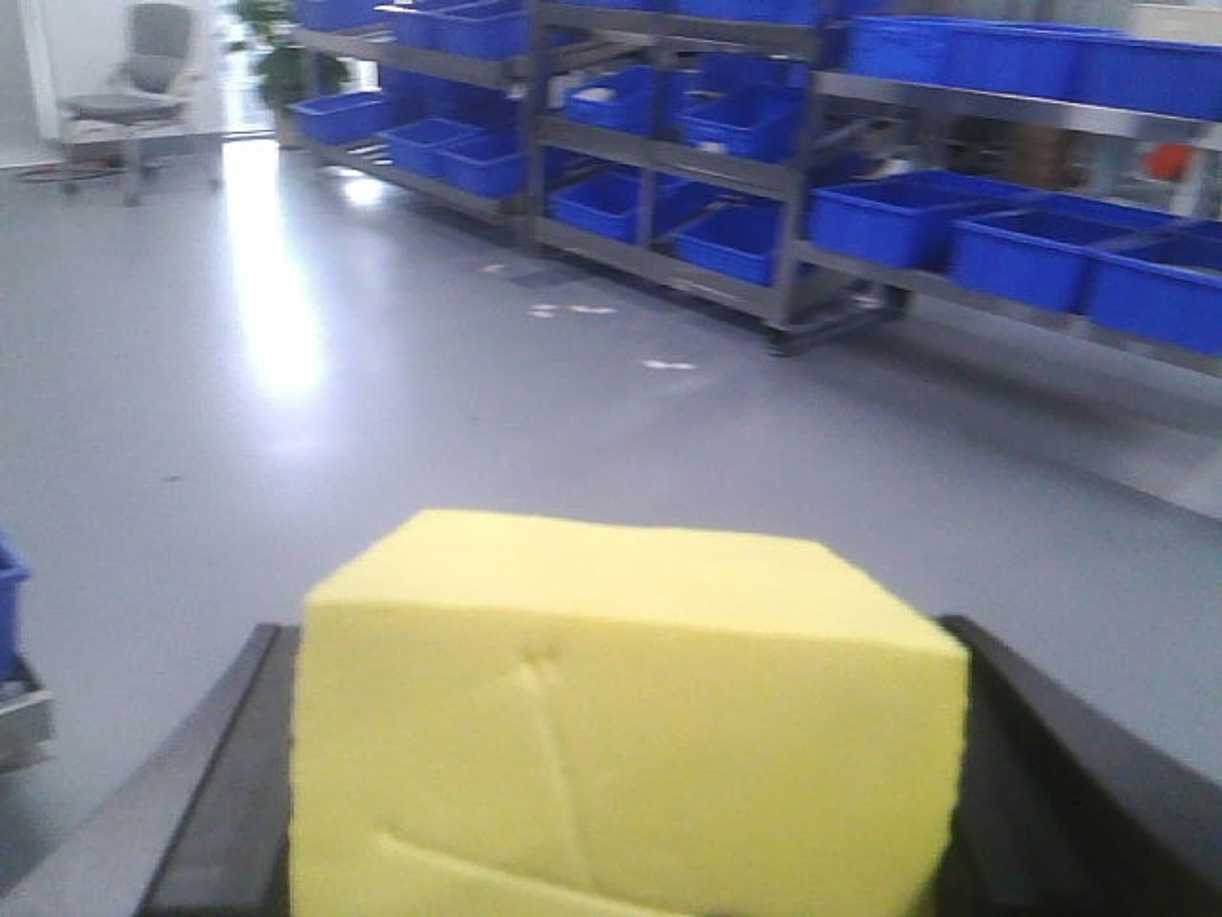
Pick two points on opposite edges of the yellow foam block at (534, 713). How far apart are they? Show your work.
Physical span ≈ 5.9 cm
Edges: (294, 713), (963, 713)
Span in the image = 963 - 294 = 669 px
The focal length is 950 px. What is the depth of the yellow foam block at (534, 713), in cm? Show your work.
Depth = focal length × physical span / span in the image = 950 × 5.9 / 669 = 8.4 cm
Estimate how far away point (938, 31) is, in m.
2.387
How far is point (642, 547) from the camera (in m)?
0.101
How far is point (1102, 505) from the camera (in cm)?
216.9
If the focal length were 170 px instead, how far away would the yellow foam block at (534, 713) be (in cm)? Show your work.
Depth = focal length × physical span / span in the image = 170 × 5.9 / 669 = 1.5 cm
